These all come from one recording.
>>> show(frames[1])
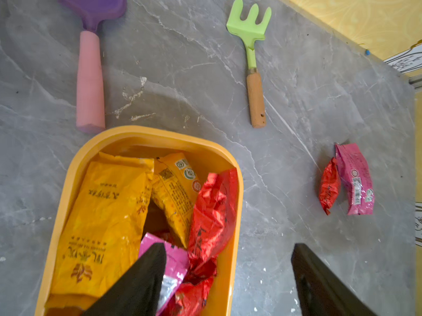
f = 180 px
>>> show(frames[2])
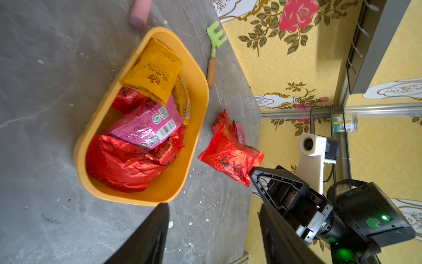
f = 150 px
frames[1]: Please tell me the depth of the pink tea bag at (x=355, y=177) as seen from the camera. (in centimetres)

32.2

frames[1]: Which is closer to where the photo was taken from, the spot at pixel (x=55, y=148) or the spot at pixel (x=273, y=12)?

spot at pixel (x=55, y=148)

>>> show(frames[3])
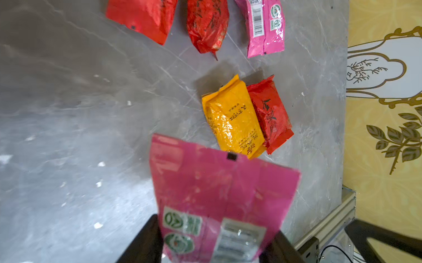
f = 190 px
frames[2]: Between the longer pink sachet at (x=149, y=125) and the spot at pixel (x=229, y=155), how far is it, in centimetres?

11.8

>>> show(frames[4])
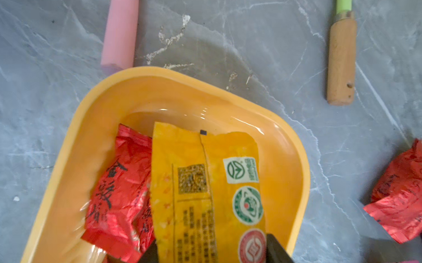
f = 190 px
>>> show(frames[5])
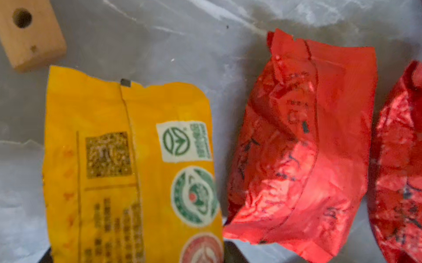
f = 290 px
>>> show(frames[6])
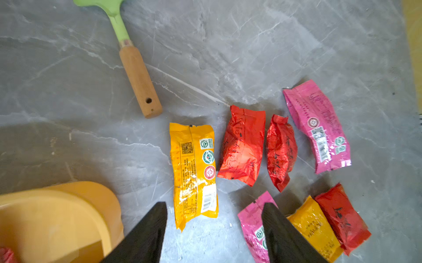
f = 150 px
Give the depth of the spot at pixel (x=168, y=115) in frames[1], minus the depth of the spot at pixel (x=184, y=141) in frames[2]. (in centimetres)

-5.7

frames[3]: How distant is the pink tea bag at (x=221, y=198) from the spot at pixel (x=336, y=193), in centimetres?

52.8

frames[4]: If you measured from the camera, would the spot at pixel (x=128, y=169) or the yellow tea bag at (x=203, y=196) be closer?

yellow tea bag at (x=203, y=196)

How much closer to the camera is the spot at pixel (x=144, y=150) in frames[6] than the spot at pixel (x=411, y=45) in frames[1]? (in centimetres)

21.8

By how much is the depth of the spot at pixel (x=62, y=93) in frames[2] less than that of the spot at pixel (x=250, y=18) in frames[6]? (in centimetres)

5.7

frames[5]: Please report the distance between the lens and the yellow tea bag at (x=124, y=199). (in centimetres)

7.5

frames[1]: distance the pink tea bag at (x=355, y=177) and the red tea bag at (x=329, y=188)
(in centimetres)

7.6

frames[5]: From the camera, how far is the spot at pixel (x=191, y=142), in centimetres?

8.6

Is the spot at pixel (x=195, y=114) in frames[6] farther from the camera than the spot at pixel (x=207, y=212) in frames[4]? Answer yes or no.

yes

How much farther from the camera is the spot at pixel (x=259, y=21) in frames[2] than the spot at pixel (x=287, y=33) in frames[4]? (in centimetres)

30.0

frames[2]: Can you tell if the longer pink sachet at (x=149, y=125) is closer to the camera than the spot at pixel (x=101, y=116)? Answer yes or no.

no

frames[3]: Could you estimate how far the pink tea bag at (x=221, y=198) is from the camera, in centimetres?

6.8

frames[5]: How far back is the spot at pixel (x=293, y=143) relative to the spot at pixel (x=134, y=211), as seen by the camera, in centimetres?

6.0

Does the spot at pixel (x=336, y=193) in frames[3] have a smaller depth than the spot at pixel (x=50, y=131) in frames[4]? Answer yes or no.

no

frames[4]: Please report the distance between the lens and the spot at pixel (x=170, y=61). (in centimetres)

18.9

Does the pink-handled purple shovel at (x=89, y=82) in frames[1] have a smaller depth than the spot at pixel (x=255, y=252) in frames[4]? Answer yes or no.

no

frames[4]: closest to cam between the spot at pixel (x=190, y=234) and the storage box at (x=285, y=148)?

spot at pixel (x=190, y=234)

